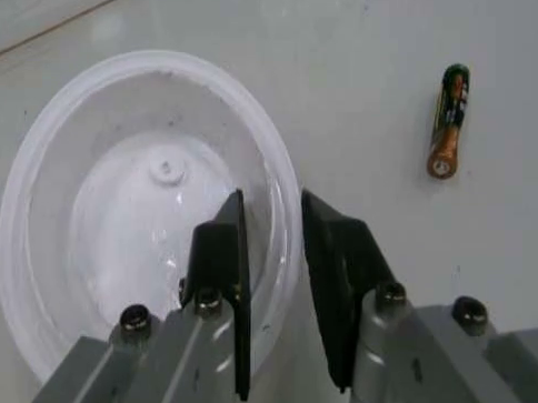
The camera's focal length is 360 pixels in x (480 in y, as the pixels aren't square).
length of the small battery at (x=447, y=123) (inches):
1.6
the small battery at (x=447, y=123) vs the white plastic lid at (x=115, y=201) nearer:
small battery
